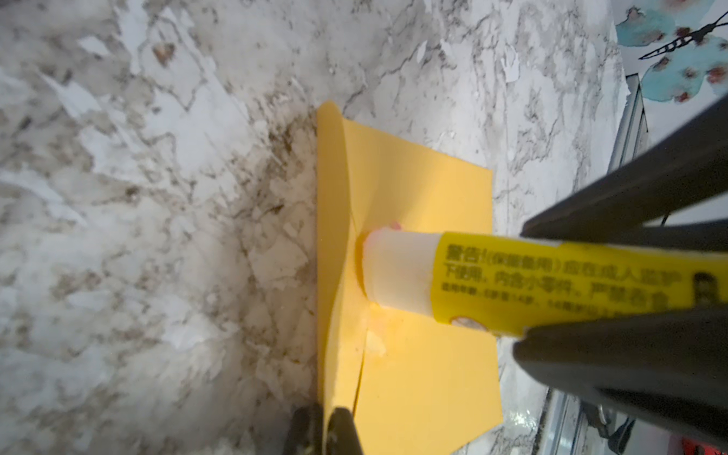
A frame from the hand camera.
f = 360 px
### Distance of the spot at (390, 170) from camera < 6.9cm?
No

### Quick one: the spot at (56, 381) or the spot at (239, 179), which is farther out from the camera? Answer in a sentence.
Seen from the camera, of the spot at (239, 179) and the spot at (56, 381) the further one is the spot at (239, 179).

### Tell me how far it is between the spot at (390, 170) and the spot at (56, 381). Answer in a sentence.
The spot at (56, 381) lies at a distance from the spot at (390, 170) of about 10.1cm.

### The spot at (651, 419) vs the spot at (4, 374): how much deeper into the scene is the first? Answer in a sentence.
The difference in camera distance, the spot at (651, 419) minus the spot at (4, 374), is 2.5cm.

